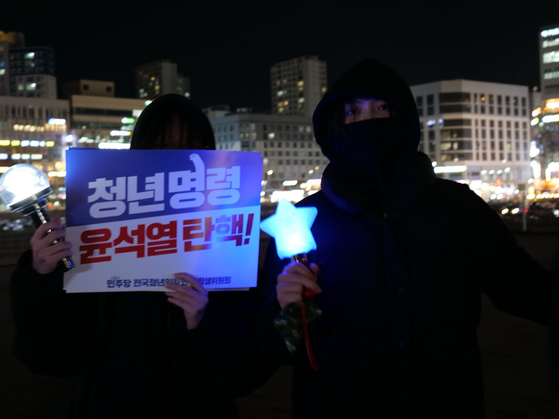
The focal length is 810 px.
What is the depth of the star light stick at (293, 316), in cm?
150.0
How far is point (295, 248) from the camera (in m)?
1.47
